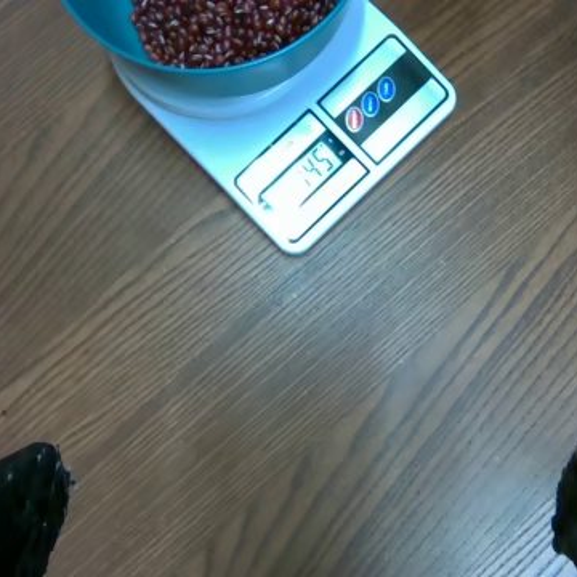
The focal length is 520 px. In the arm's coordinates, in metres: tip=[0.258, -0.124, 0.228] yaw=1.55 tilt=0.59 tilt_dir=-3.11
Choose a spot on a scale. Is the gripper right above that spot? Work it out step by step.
Scale: pixel (297, 145)
Spot straight below the gripper: (329, 394)
Error right in the picture ≈ -0.021 m
Error up in the picture ≈ 0.156 m
Picture right, in the arm's axes = (cos(yaw), sin(yaw)) = (cos(1.55), sin(1.55)) = (0.021, 1.000)
Picture up, in the arm's axes = (-sin(yaw), cos(yaw)) = (-1.000, 0.021)
Move = error right · picture right + error up · picture up = -0.021 · (0.021, 1.000) + 0.156 · (-1.000, 0.021) = (-0.156, -0.018) m
Goal = tip + move = (0.258, -0.124) + (-0.156, -0.018) = (0.102, -0.142) m
Distance to move = √((-0.156)² + (-0.018)²) = 0.157 m
Lined up (within 0.02 m)? 0.157 ≥ 0.02, so no
